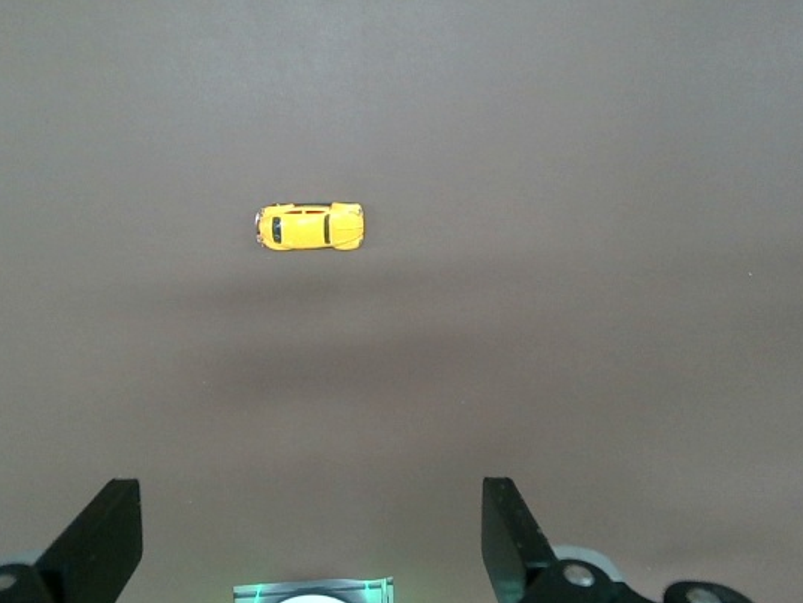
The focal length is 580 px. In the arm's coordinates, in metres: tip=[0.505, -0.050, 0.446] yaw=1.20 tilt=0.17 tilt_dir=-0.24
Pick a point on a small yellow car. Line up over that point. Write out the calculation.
Small yellow car: pixel (307, 225)
Where the gripper would land: (329, 223)
Offset right in the picture: about -0.022 m
Offset up in the picture: about -0.001 m
Picture right, in the arm's axes = (cos(yaw), sin(yaw)) = (cos(1.20), sin(1.20)) = (0.362, 0.932)
Picture up, in the arm's axes = (-sin(yaw), cos(yaw)) = (-0.932, 0.362)
Move = offset right * picture right + offset up * picture up = -0.022 * (0.362, 0.932) + (-0.001) * (-0.932, 0.362) = (-0.007, -0.021) m
Target = tip + move = (0.505, -0.050) + (-0.007, -0.021) = (0.498, -0.071) m
Length of the move = sqrt((-0.007)^2 + (-0.021)^2) = 0.022 m
Lined up already (within 0.02 m)? 0.022 >= 0.02, so no
